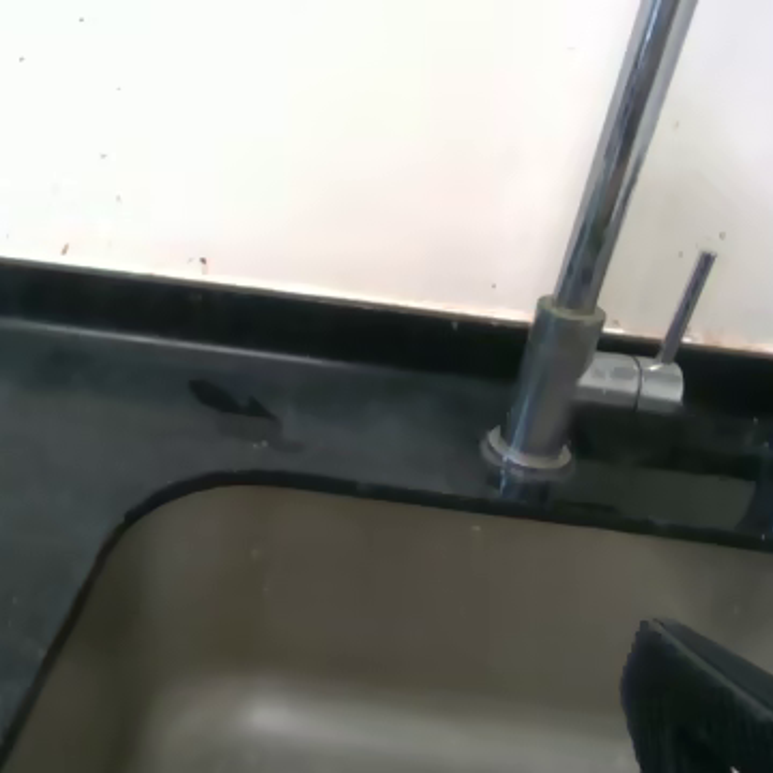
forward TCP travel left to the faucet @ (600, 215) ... 27.9 cm.
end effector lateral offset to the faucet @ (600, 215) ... Right by 15.0 cm.
